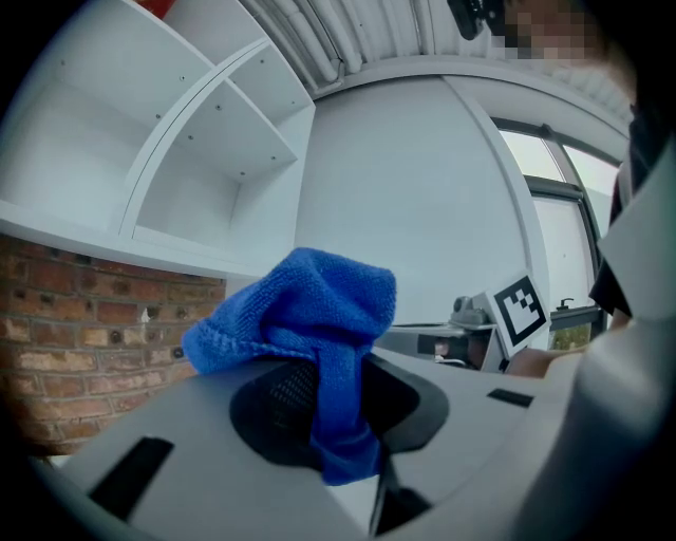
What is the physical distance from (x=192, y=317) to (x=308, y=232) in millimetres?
563

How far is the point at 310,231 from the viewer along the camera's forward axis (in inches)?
28.74

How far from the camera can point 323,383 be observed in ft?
0.249

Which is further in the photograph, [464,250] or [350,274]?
[464,250]

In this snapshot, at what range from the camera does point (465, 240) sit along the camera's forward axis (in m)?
0.509

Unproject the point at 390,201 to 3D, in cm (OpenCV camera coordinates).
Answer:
(21.8, -29.1, 62.8)

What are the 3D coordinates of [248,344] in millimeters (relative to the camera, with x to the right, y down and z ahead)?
(-44, 37, 68)

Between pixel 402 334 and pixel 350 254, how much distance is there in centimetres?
50.9

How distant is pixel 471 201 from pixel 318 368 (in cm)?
78.1

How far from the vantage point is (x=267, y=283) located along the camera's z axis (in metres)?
0.078

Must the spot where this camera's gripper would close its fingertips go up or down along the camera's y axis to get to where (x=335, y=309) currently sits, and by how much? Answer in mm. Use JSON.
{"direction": "up", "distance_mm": 33}

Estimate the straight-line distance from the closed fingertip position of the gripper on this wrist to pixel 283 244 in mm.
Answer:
290

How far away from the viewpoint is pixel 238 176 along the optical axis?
0.413 meters

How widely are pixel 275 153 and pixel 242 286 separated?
364mm

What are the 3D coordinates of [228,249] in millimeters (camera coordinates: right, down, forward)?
(-325, -59, 416)

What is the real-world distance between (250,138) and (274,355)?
449 mm

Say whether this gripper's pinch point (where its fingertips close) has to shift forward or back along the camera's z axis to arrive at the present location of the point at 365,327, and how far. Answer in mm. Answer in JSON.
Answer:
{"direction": "back", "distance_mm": 26}

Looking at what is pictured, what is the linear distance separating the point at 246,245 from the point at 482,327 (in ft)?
1.581

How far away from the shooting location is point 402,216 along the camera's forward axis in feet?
1.975

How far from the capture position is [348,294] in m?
0.087

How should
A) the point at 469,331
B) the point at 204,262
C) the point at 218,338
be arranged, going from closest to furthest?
the point at 218,338 < the point at 469,331 < the point at 204,262

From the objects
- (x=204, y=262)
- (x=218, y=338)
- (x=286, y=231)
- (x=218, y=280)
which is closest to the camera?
(x=218, y=338)

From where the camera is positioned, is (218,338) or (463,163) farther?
(463,163)

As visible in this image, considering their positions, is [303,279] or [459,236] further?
[459,236]

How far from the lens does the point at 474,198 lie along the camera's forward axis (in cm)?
50.9

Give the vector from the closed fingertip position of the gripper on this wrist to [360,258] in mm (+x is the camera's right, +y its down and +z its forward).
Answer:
(80, -100, 522)

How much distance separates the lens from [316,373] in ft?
0.262
